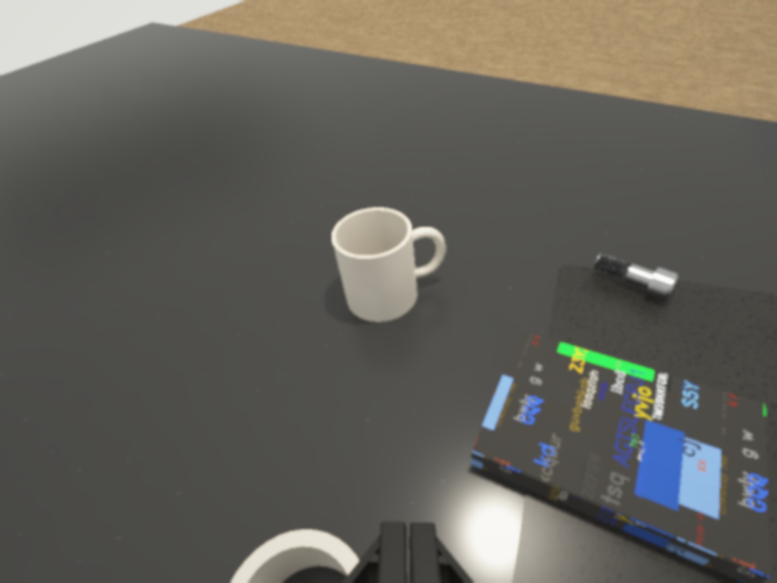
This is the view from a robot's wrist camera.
Identify whether the bolt is left or right of the gripper in the image.
[A] right
[B] left
-> A
How far should the hand move laterally to line up with pixel (x=78, y=492)?
[A] right by 11 inches
[B] left by 11 inches
-> B
Is the mug inside 20 inches of the manipulator's finger tips?
[A] Yes
[B] No
-> A
How far are the pincers' tips from the book?
[A] 11 inches
[B] 7 inches
-> A
Do you know how far the fingertips are from pixel (x=615, y=451)?
[A] 6 inches
[B] 11 inches
-> B
